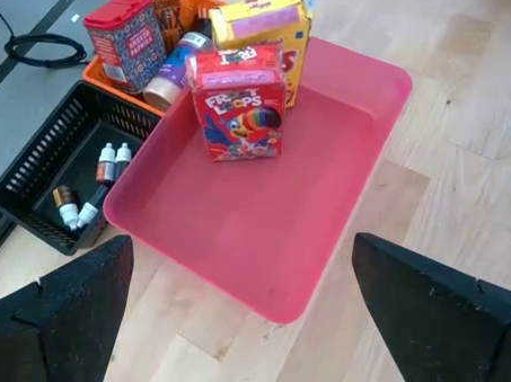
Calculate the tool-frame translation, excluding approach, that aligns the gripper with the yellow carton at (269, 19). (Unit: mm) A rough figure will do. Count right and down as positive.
39, -79
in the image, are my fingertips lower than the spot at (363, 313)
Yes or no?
No
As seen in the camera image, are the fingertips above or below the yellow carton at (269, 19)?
Below
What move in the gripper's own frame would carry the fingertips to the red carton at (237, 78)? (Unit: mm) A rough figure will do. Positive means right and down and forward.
13, -36, 187
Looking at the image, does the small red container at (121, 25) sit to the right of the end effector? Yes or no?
No
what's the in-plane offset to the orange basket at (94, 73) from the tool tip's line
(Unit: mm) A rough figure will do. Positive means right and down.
-130, -33
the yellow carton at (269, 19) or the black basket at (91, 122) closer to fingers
yellow carton
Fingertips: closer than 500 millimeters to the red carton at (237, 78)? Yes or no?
Yes
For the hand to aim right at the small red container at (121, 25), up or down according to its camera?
up
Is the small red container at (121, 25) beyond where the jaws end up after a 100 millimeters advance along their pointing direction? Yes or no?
Yes
